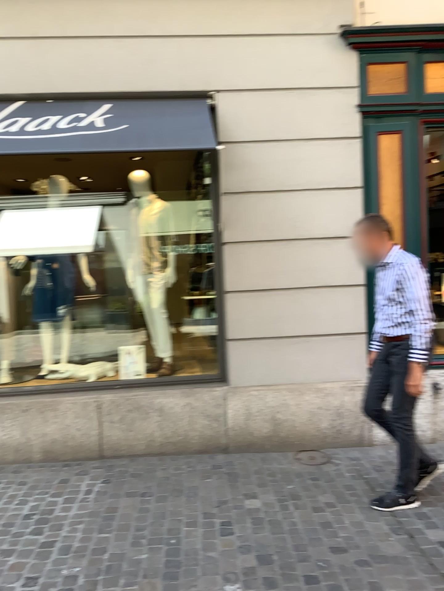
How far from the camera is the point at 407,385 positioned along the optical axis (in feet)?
9.92

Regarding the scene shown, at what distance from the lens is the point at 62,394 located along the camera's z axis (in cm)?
403

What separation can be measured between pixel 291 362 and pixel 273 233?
3.59ft

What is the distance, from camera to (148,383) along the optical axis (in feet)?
13.5

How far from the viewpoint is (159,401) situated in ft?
13.4

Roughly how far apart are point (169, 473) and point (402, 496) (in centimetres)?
165

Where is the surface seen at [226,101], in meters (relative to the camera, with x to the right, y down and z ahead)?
(0.03, -1.56, 4.01)

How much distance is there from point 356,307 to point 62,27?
10.7 feet

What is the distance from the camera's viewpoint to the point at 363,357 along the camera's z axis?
4223 mm

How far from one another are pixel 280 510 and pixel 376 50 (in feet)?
11.8

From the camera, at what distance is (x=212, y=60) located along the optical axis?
3969 millimetres

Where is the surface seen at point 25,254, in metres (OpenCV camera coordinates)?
(-1.83, -0.37, 4.58)

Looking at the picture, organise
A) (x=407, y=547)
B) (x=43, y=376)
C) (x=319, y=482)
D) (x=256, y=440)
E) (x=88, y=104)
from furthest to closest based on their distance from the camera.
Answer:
1. (x=43, y=376)
2. (x=256, y=440)
3. (x=88, y=104)
4. (x=319, y=482)
5. (x=407, y=547)

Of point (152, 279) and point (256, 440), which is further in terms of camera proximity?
point (152, 279)

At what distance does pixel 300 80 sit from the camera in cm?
403

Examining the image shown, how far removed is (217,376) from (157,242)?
1344 millimetres

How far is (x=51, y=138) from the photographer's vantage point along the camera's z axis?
11.2 ft

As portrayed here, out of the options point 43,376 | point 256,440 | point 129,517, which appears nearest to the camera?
point 129,517

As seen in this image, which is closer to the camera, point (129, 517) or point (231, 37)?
point (129, 517)

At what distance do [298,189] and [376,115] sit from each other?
0.90 metres

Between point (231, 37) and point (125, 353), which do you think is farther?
point (125, 353)

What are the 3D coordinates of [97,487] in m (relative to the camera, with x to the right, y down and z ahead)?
(-0.89, 1.37, 3.50)

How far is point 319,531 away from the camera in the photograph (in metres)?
2.91
